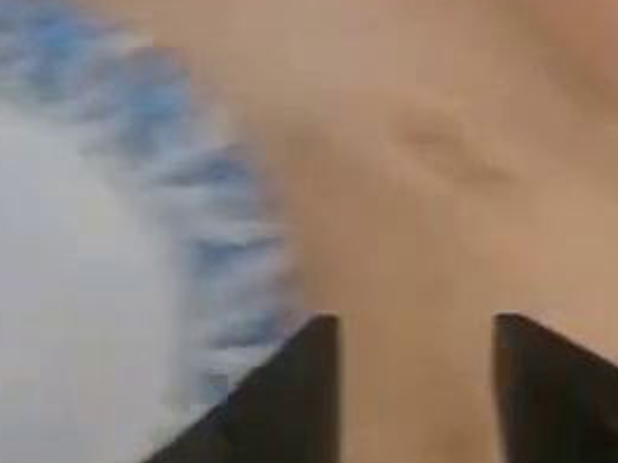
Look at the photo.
(1) how far away is the surface at (x=252, y=433) from the camera in this shot
In centimetres, please. Tell me briefly.
Solution: Looks like 7.0 cm.
(2) how far away is the surface at (x=299, y=412) from the camera in this shot
In centimetres, please. Tell me briefly.
Solution: Looks like 7.6 cm.
(3) how far away is the surface at (x=386, y=346) from the camera in this shot
In centimetres, please. Tell me briefly.
Solution: Looks like 24.0 cm.
(4) how far away is the surface at (x=377, y=299) from the camera in this shot
In centimetres, please. Tell me briefly.
Solution: Looks like 23.9 cm.
(5) how far away is the surface at (x=607, y=320) from the camera in this shot
In centimetres, please. Tell me briefly.
Solution: Looks like 24.4 cm.
